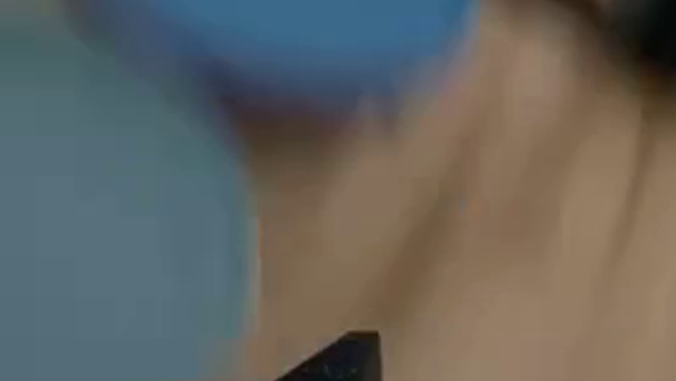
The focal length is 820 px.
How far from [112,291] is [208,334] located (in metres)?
0.04

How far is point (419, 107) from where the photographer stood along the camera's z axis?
67.1cm

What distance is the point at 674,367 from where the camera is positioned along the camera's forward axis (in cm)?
57.4

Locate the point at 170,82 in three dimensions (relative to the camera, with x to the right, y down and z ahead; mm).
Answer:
(-74, -49, 393)

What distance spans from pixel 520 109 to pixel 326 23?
298mm

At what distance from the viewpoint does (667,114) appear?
0.76 metres

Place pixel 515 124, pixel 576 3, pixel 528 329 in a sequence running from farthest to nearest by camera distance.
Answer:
pixel 576 3 > pixel 515 124 > pixel 528 329

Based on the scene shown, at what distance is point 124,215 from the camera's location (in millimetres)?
346

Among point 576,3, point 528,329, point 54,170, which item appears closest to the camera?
point 54,170

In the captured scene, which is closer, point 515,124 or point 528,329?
point 528,329

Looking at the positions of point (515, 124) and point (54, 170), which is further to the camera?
point (515, 124)

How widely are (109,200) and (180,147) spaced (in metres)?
0.04

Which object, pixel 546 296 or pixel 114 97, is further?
pixel 546 296

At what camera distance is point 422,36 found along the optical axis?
17.66 inches

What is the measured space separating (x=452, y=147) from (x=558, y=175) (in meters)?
0.10

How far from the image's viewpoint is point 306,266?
555 millimetres

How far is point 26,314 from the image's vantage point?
1.021 feet

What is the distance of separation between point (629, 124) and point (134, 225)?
0.53 metres

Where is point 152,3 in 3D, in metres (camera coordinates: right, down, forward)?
(-0.089, -0.092, 0.430)

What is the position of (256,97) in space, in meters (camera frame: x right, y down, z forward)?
(-0.038, -0.046, 0.420)

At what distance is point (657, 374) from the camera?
56.7 cm

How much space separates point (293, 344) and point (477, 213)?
0.19 m

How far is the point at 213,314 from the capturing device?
13.05 inches
